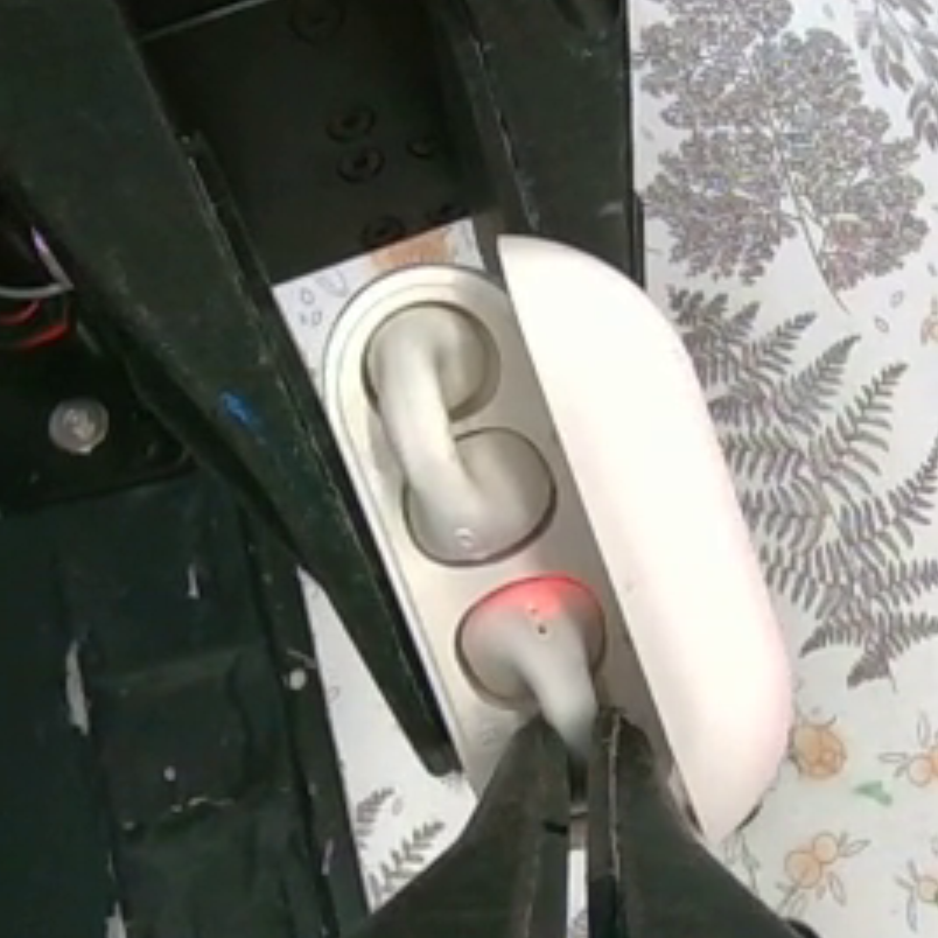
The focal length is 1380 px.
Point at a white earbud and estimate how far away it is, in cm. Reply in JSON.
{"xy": [530, 642], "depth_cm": 14.5}
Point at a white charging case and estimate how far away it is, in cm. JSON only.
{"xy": [600, 386], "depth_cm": 13.1}
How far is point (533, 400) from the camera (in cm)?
14.5
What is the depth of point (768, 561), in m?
0.475
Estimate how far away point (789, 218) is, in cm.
50.7
